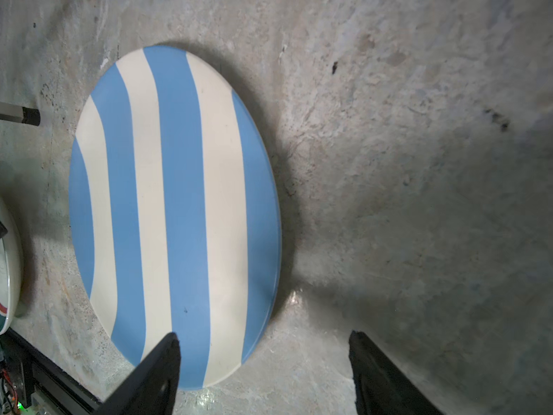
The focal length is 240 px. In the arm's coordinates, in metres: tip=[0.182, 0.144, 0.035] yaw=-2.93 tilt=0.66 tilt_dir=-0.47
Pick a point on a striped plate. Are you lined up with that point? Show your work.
Striped plate: pixel (176, 232)
Spot straight below the gripper: (292, 311)
Offset right in the picture ≈ -0.075 m
Offset up in the picture ≈ 0.033 m
Picture right, in the arm's axes = (cos(yaw), sin(yaw)) = (cos(-2.93), sin(-2.93)) = (-0.978, -0.210)
Picture up, in the arm's axes = (-sin(yaw), cos(yaw)) = (0.210, -0.978)
Move = offset right × picture right + offset up × picture up = -0.075 × (-0.978, -0.210) + 0.033 × (0.210, -0.978) = (0.080, -0.017) m
New position = tip + move = (0.182, 0.144) + (0.080, -0.017) = (0.262, 0.127) m
Length of the move = √(0.080² + (-0.017)²) = 0.082 m
Lined up (within 0.02 m)? 0.082 ≥ 0.02, so no
